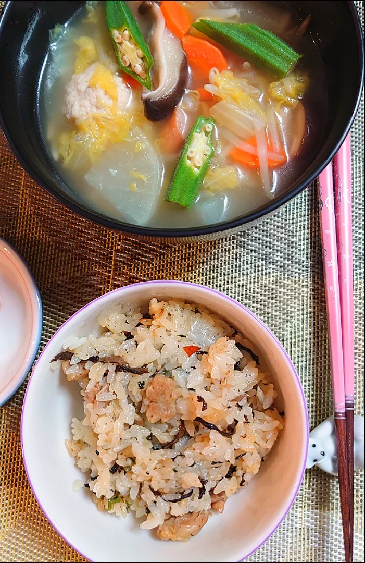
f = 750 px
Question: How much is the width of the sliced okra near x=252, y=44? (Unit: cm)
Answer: Around 1.5 cm

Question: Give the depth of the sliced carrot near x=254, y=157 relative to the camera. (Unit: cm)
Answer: Around 31.1 cm

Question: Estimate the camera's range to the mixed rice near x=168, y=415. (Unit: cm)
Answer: Around 29.5 cm

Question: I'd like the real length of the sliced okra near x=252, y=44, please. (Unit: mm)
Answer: Around 46 mm

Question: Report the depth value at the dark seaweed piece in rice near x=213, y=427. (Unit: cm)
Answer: Around 29.7 cm

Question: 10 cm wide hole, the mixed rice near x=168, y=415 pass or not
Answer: Yes

